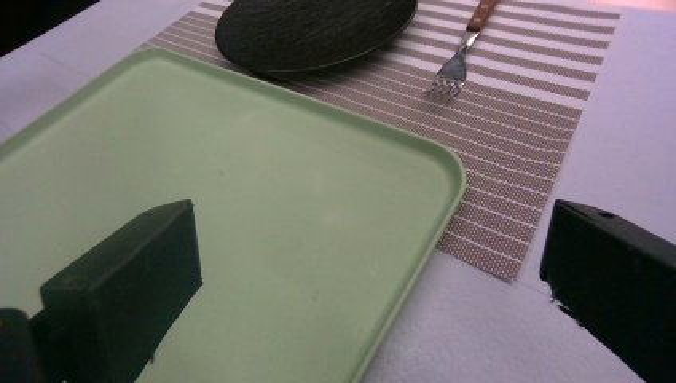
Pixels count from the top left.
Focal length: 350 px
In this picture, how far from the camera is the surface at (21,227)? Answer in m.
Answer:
Around 0.268 meters.
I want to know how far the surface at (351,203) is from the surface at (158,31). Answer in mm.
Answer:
Around 368 millimeters.
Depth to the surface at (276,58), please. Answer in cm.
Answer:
Around 32.9 centimeters.
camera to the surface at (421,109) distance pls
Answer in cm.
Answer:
Around 27.5 centimeters.
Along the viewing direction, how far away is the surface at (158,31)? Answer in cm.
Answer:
Around 42.8 centimeters.
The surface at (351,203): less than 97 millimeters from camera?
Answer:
No.
